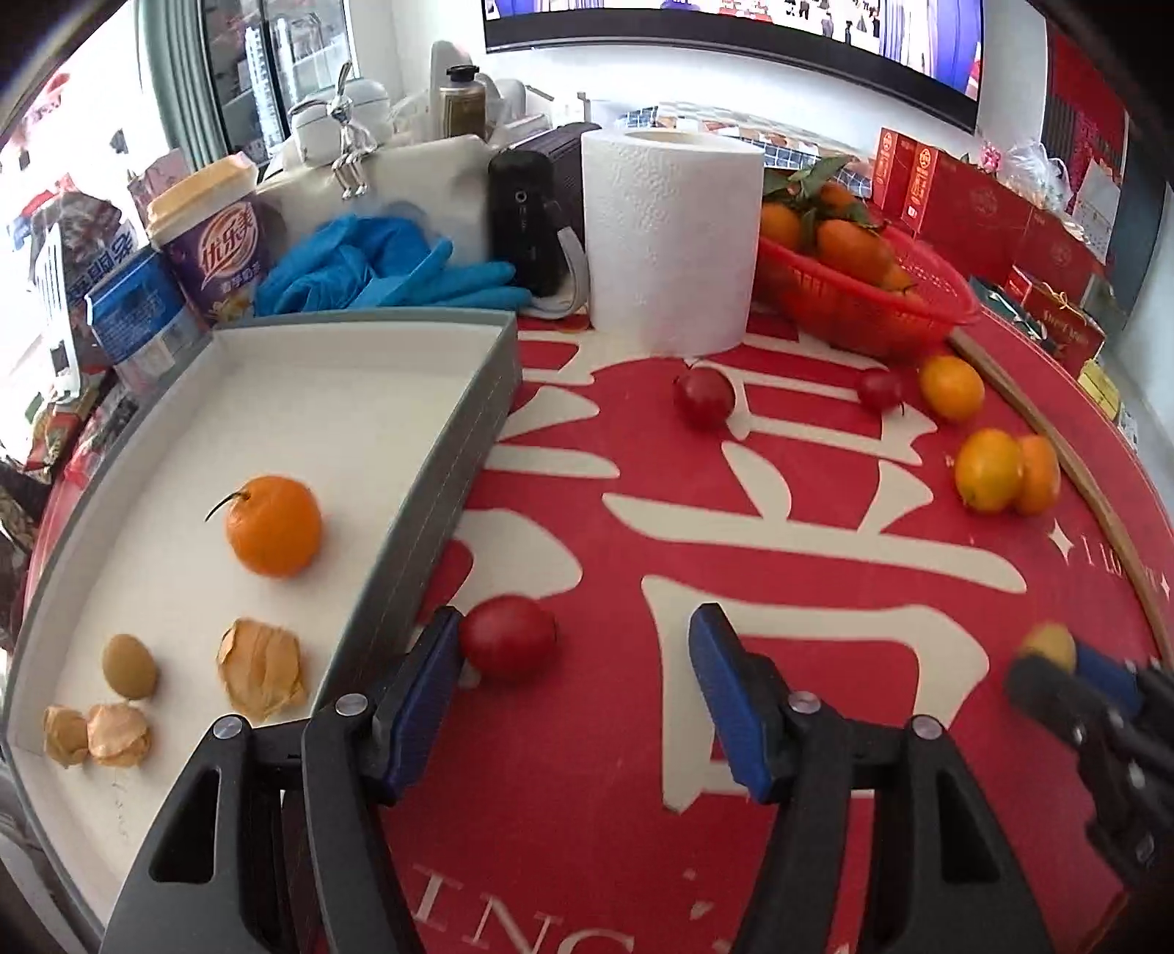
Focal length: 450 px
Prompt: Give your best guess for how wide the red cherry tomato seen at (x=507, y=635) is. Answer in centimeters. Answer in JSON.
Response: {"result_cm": 2.5}

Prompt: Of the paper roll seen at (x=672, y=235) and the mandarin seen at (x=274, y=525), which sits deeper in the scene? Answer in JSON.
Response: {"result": "paper roll"}

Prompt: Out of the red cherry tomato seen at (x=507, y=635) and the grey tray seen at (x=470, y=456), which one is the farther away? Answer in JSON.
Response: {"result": "grey tray"}

